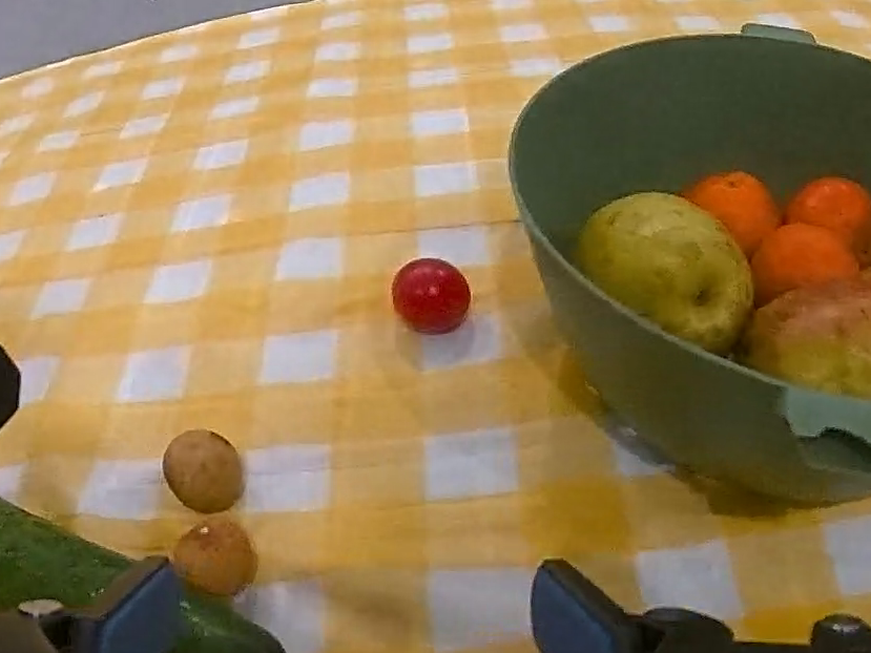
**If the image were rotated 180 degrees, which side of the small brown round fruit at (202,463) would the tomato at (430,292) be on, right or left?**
Left

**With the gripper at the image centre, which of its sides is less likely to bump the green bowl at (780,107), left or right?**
Left

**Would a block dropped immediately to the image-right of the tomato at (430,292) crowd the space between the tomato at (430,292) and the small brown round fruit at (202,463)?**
No

